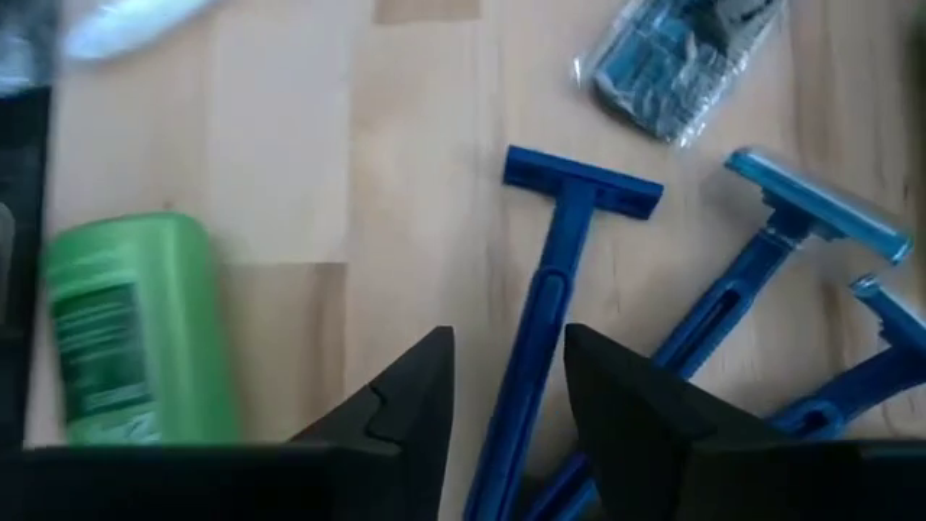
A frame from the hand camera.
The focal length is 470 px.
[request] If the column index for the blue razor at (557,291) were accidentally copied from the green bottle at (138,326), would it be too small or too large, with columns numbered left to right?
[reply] too small
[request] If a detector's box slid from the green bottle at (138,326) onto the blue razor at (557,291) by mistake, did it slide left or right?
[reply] right
